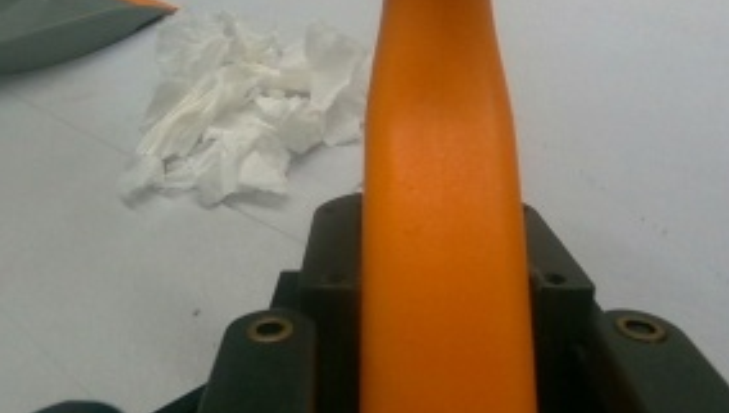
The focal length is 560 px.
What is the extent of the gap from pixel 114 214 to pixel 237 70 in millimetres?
95

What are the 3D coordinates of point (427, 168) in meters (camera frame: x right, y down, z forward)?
(0.009, -0.005, 0.078)

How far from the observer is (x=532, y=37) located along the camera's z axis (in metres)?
0.310

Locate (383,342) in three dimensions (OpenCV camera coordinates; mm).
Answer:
(2, 17, 70)

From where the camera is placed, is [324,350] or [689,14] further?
[689,14]

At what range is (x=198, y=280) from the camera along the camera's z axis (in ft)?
0.740

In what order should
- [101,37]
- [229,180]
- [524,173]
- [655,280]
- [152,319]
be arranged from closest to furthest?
1. [655,280]
2. [152,319]
3. [524,173]
4. [229,180]
5. [101,37]

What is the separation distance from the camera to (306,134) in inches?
10.61

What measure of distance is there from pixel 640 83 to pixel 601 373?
0.786ft

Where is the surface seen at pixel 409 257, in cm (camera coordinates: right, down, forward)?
(0.6, 0.7, 7.3)

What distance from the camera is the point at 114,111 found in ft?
1.072

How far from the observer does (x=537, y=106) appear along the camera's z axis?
10.52 inches

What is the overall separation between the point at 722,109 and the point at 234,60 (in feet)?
0.773

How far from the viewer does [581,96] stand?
26.8cm

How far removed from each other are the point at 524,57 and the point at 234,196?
168mm

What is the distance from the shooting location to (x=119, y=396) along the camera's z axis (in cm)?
19.4

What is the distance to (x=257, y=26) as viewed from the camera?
37.3cm

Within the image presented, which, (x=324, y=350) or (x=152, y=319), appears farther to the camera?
(x=152, y=319)

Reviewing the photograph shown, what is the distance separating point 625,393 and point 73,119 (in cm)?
34.1

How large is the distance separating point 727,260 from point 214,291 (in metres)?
0.189

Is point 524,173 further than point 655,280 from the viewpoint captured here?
Yes

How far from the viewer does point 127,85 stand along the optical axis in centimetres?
34.5

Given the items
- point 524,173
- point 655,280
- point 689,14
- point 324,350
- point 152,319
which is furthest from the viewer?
point 689,14
